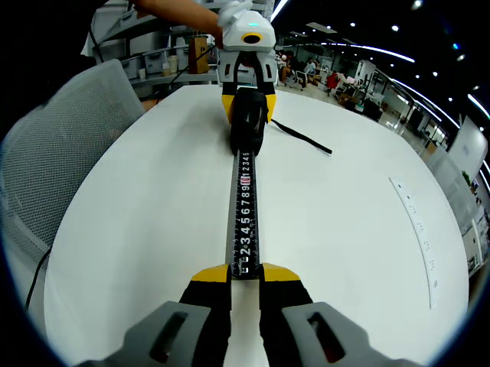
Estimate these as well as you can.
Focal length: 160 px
Which one is less deep in the scene, the stretched-out black numbered metal blade or the black strap located at (283, 128)?
[A] the black strap
[B] the stretched-out black numbered metal blade
Answer: B
Any idea how wide the stretched-out black numbered metal blade is?
[A] 0.02 meters
[B] 0.04 meters
Answer: A
